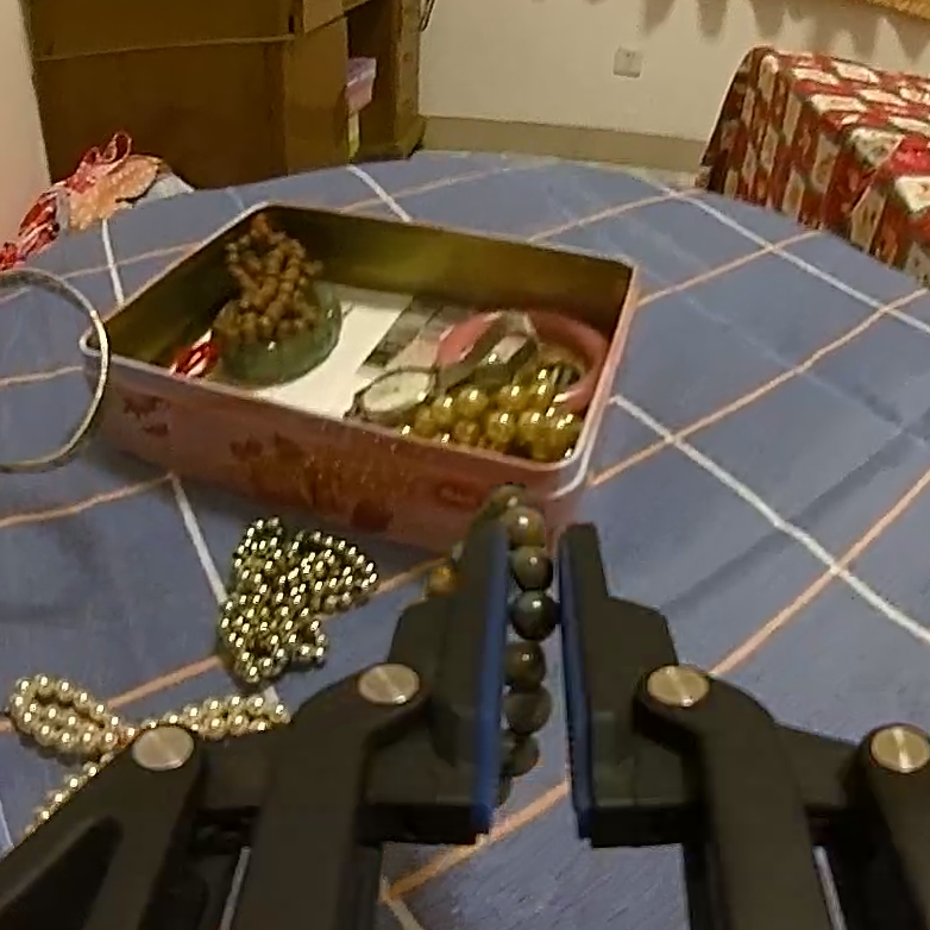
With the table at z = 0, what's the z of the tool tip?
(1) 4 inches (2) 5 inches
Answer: (1)
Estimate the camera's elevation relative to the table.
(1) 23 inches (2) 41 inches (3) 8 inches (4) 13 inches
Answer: (3)
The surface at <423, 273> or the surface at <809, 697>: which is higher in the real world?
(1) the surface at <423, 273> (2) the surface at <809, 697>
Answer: (1)
